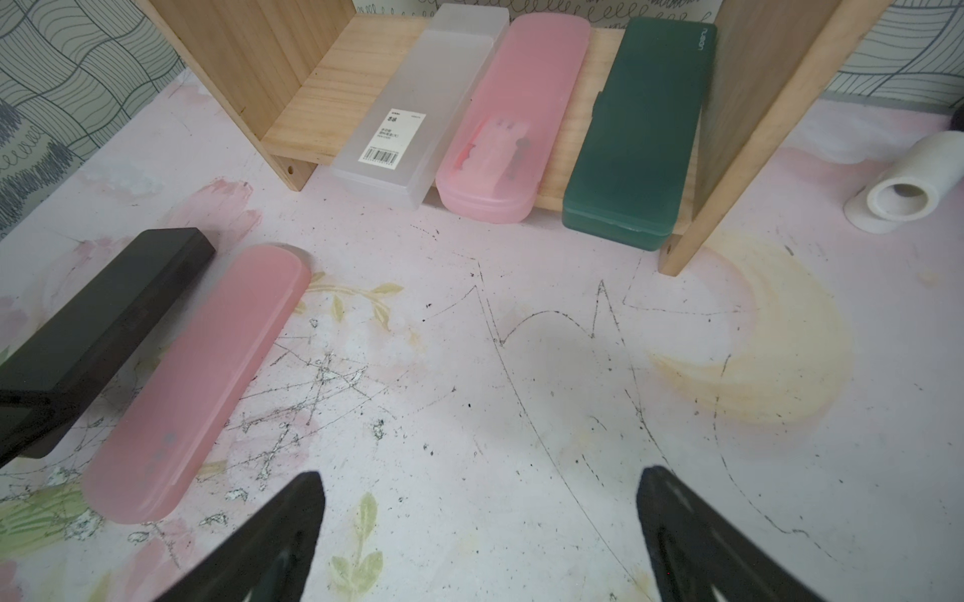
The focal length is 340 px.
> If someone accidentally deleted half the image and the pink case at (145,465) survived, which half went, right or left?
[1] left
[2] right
2
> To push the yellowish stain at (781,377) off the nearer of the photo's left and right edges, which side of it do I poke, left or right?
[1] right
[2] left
2
